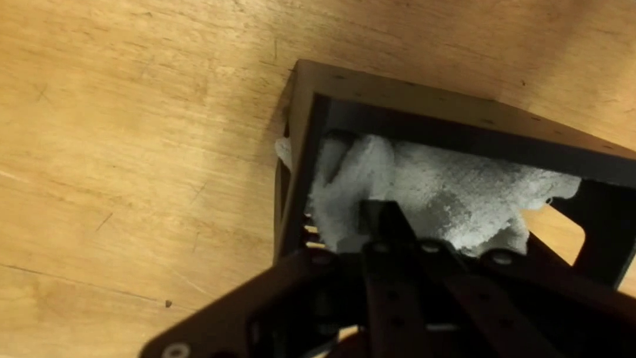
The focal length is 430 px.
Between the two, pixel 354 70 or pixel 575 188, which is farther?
pixel 354 70

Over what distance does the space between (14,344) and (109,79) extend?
0.721ft

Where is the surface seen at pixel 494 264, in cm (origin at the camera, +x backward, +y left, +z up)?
(-12.1, -4.8, -2.3)

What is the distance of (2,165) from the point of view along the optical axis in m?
0.27

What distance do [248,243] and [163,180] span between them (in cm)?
7.3

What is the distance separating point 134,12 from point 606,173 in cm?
24.6

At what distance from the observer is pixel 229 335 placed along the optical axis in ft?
0.30

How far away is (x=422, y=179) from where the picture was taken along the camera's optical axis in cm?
17.8

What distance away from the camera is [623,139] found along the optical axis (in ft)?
0.98

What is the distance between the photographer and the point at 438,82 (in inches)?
10.85

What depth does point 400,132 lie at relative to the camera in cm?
14.2

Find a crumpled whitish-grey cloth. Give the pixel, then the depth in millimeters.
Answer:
(448, 192), 180 millimeters

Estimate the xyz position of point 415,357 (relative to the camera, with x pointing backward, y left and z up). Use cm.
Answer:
(-7.7, -1.7, -3.1)

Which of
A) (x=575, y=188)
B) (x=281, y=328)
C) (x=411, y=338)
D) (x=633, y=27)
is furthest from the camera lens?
(x=633, y=27)

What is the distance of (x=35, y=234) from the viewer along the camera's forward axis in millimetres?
290

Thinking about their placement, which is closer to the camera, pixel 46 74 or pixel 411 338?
pixel 411 338

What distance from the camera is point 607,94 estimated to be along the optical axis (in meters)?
0.29

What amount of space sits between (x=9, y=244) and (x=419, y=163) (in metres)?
0.28
